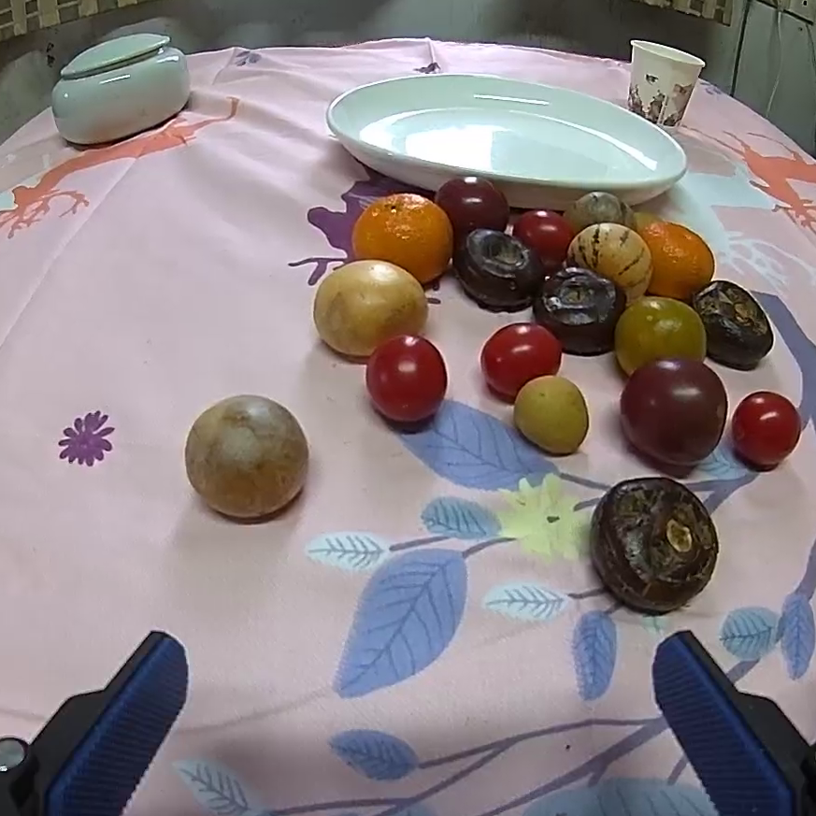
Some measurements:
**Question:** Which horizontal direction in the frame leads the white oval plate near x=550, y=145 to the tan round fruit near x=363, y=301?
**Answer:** left

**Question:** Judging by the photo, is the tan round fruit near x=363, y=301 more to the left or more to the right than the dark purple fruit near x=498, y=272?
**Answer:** left

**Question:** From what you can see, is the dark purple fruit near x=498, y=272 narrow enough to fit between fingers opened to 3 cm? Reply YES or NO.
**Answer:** NO.

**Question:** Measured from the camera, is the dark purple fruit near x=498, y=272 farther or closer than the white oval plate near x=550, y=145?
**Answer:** closer

